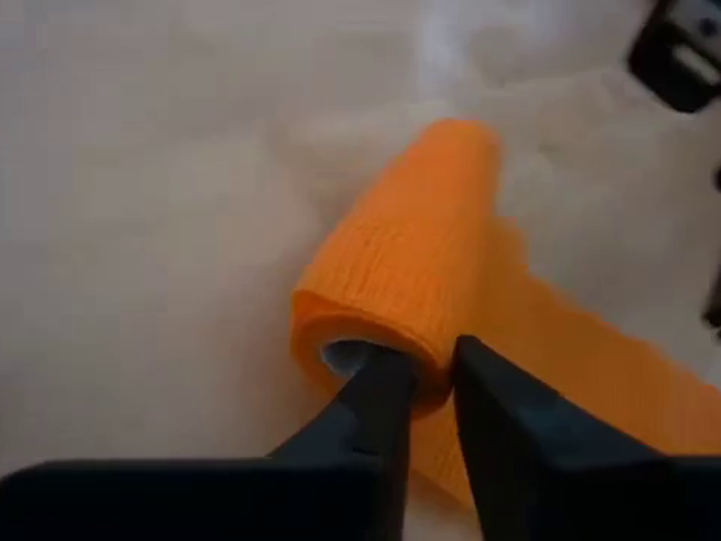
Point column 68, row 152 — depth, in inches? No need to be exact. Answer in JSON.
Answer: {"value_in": 5}
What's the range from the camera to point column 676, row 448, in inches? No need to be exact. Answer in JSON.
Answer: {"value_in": 7}
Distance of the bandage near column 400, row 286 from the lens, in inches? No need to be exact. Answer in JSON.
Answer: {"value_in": 4}
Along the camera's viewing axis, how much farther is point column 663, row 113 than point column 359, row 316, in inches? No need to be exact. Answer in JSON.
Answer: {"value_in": 12}
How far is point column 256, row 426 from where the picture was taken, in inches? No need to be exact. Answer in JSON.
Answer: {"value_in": 5}
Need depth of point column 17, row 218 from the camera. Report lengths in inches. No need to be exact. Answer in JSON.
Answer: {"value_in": 5}
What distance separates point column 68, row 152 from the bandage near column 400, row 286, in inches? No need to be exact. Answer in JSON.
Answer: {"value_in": 4}
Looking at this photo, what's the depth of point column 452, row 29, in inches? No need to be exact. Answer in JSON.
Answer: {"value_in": 11}
